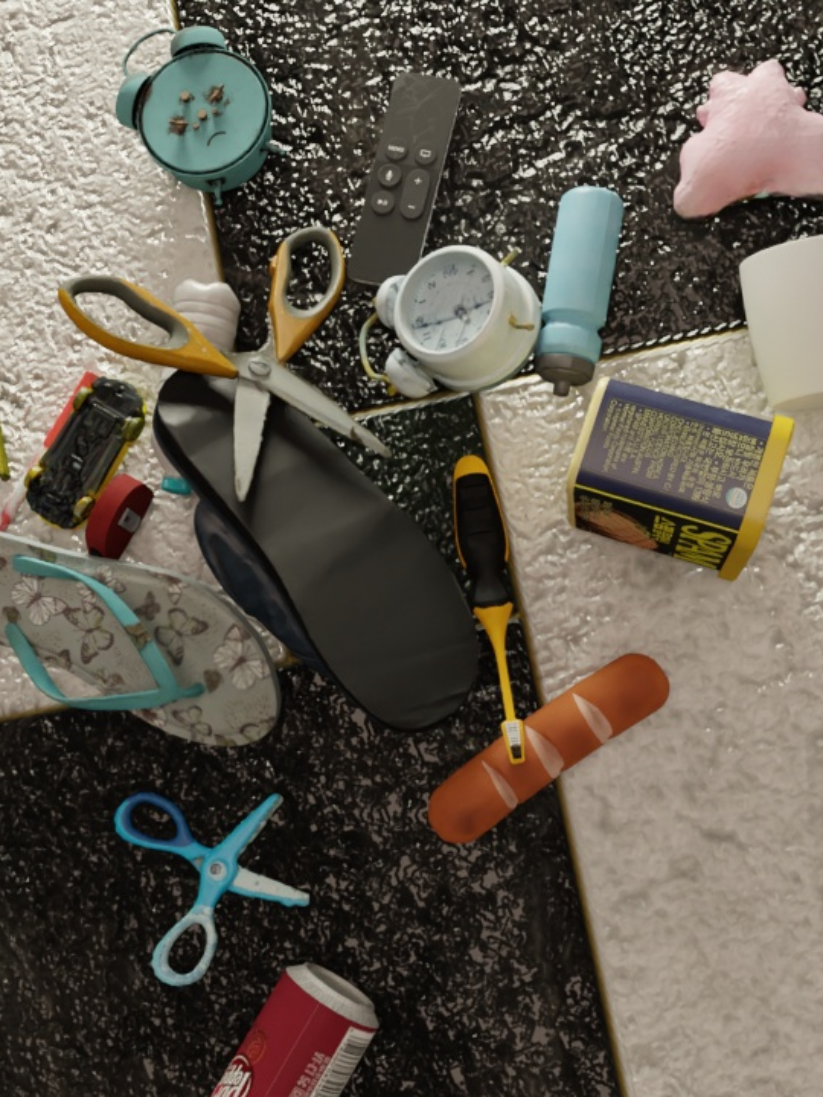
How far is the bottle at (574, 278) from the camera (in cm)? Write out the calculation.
Edges: (594, 186), (560, 395)
Real size ≈ 13.2 cm
Apparent size = √((594 - 560)² + (395 - 186)²) = 212 px
Focal length ≈ 1400 px
Distance = focal length × real size / apparent size = 1400 × 13.2 / 212 = 87.2 cm
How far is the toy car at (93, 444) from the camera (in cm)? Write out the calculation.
Edges: (127, 382), (44, 520)
Real size ≈ 10.5 cm
Apparent size = √((127 - 44)² + (520 - 382)²) = 161 px
Distance = focal length × real size / apparent size = 1400 × 10.5 / 161 = 91.3 cm
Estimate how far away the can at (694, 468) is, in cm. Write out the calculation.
Edges: (576, 445), (772, 502)
Real size ≈ 11.6 cm
Apparent size = √((772 - 576)² + (502 - 445)²) = 204 px
Distance = focal length × real size / apparent size = 1400 × 11.6 / 204 = 79.6 cm
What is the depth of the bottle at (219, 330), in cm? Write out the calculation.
Edges: (206, 282), (192, 496)
Real size ≈ 13.8 cm
Apparent size = √((206 - 192)² + (496 - 282)²) = 214 px
Distance = focal length × real size / apparent size = 1400 × 13.8 / 214 = 90.3 cm
